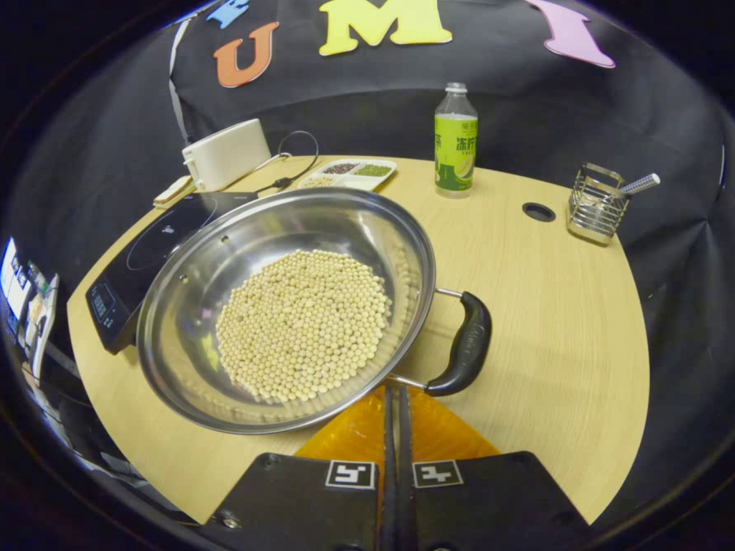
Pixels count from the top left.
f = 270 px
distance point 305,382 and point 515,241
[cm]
30.2 centimetres
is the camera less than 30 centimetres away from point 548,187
nope
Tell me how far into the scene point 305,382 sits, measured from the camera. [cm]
18.8 centimetres
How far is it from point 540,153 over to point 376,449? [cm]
69.2 centimetres
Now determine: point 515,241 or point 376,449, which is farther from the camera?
point 515,241
